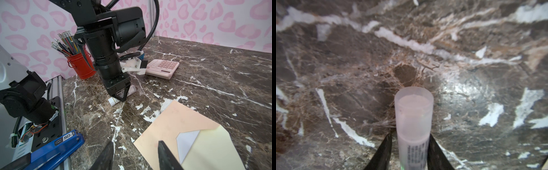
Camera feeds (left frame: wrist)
Q1. Please report the left/right offset of the blue stapler near (59, 145) from the gripper.
A1. My estimate is 163 millimeters left.

Q2. Calculate the gripper-frame translation, excluding approach, that aligns the gripper with the letter near (187, 141).
A2. Just 110 millimeters right and 100 millimeters down.

Q3. Please estimate how far the letter near (187, 141) lies ahead of the gripper tips along its pointing axis.
A3. 66 millimeters from the fingertips.

